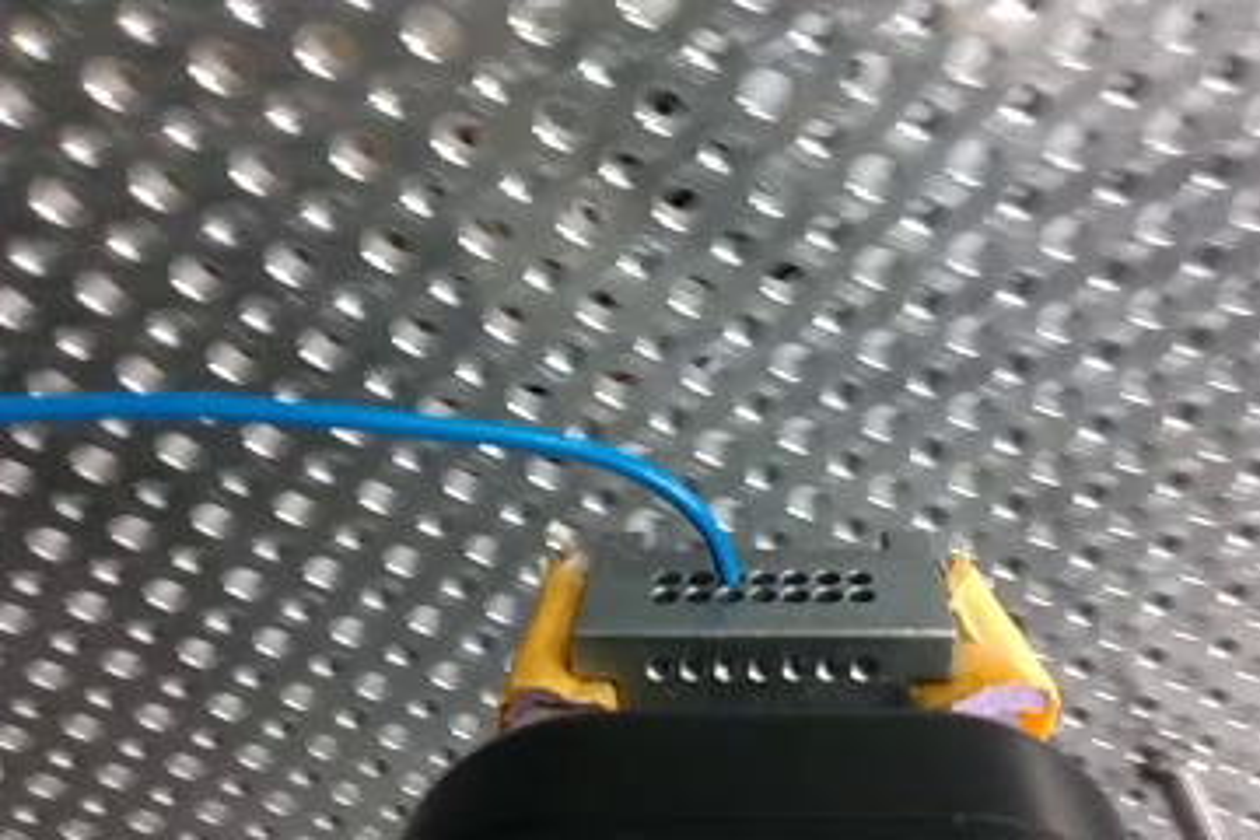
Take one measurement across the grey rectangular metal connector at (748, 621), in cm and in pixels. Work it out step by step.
Real size ≈ 4.0 cm
Edges: (579, 621), (950, 621)
Size in the image = 950 - 579 = 371 px
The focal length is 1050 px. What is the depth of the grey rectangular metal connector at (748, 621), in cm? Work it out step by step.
Depth = focal length * real size / size in the image = 1050 * 4.0 / 371 = 11.3 cm
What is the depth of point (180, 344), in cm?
22.7
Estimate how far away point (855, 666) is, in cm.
11.4
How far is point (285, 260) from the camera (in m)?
0.219
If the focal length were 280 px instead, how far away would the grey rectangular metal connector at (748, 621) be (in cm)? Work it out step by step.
Depth = focal length * real size / size in the image = 280 * 4.0 / 371 = 3.0 cm
